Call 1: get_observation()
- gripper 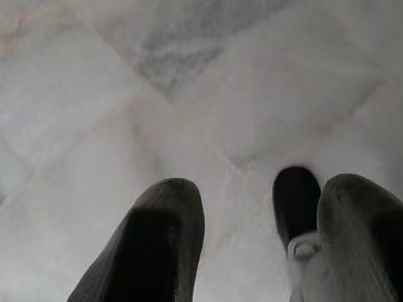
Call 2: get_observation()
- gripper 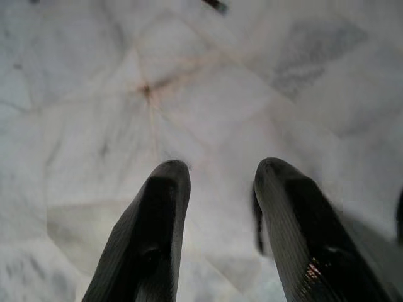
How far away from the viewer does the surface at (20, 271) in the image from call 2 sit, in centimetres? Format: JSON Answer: {"result_cm": 81.0}
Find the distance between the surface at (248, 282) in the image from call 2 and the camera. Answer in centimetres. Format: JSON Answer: {"result_cm": 63.9}
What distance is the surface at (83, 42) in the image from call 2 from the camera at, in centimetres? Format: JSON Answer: {"result_cm": 82.7}
